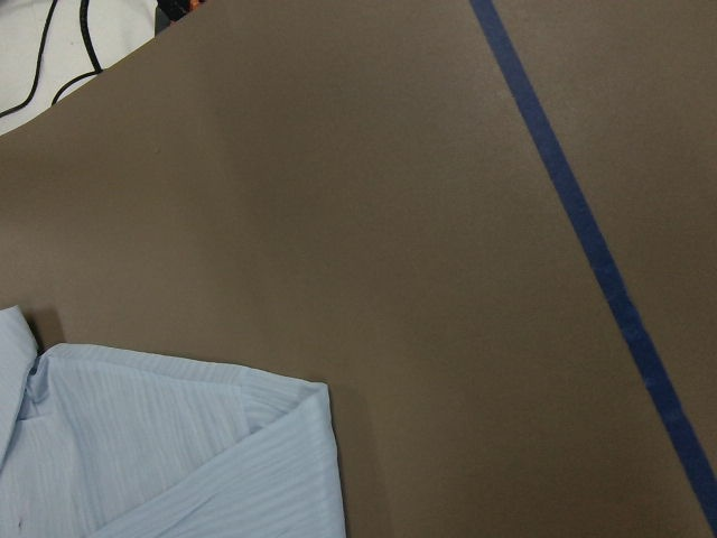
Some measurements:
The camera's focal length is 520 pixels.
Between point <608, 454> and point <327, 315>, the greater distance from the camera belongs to point <327, 315>.
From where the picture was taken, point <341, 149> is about 29.5 cm away.
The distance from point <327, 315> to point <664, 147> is 18.4 cm.
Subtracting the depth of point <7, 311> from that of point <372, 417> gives -8.8 cm.
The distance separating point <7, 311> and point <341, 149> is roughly 26.0 cm.
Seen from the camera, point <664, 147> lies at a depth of 23.8 cm.
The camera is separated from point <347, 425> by 27.3 cm.
